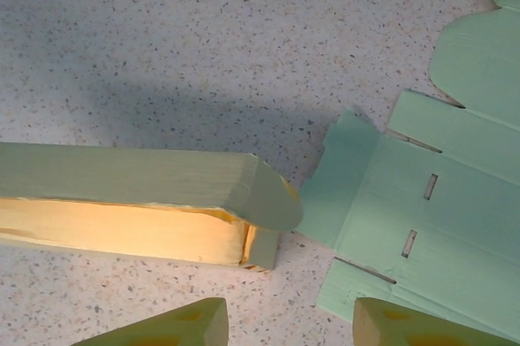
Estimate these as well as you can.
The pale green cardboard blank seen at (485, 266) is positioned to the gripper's right.
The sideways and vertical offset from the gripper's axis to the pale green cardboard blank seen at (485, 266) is 5.3 inches right and 3.2 inches down.
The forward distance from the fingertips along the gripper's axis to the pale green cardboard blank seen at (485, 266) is 4.7 inches.
